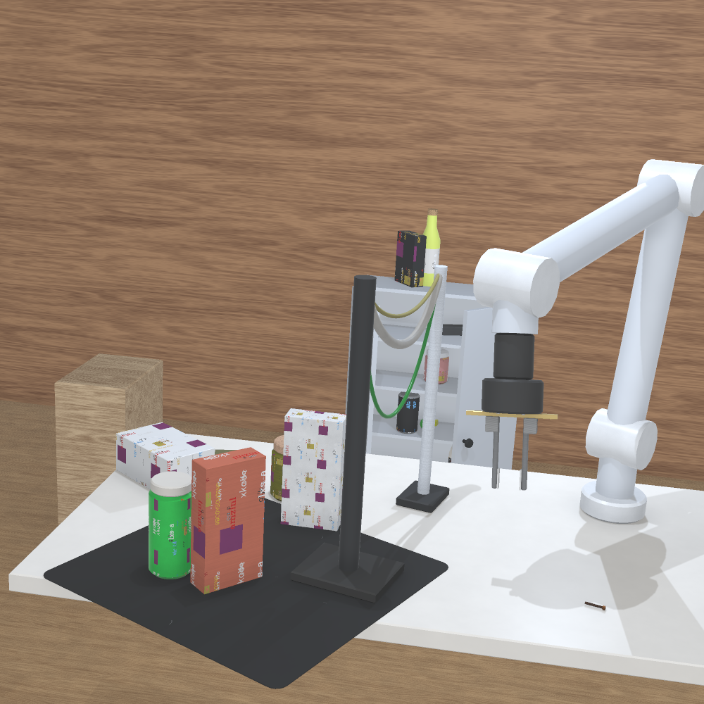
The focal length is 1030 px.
how far away is the jar near (170, 525) from the camera in this shot
A: 0.88 m
B: 1.39 m
C: 0.55 m
D: 0.35 m
B
Please compute the straight-line distance between the jar near (170, 525) and the box near (312, 469).
A: 0.27 m
B: 1.20 m
C: 0.56 m
D: 2.54 m
A
0.77 m: is the box near (312, 469) farther than that from the camera?
A: No
B: Yes
B
Estimate depth: point (655, 263).
A: 3.46 m
B: 1.62 m
B
Please identify which of point (599, 496) and point (544, 234) is nearest the camera.
A: point (544, 234)
B: point (599, 496)
B
Which object, point (312, 516) or point (580, 66), has more distance to the camera?
A: point (580, 66)
B: point (312, 516)
A
I'd like the distance from the camera to point (672, 234).
A: 0.80 m
B: 3.25 m
C: 1.61 m
C
